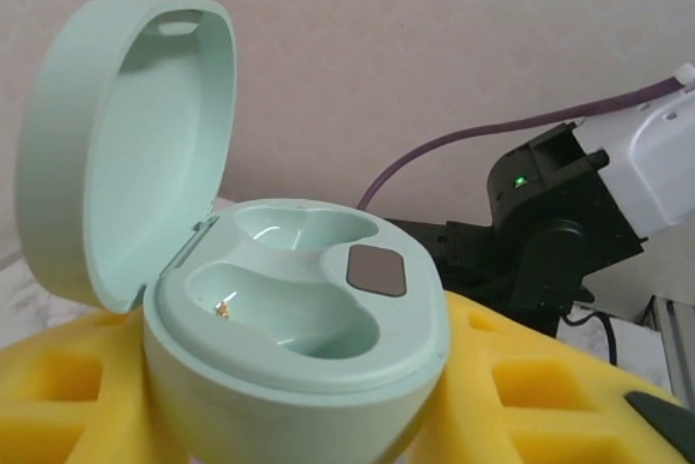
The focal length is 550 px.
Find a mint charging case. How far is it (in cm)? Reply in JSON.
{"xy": [296, 320], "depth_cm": 8.2}
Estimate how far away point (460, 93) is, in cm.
68.0
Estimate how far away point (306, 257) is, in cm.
9.2
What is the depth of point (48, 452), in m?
0.06
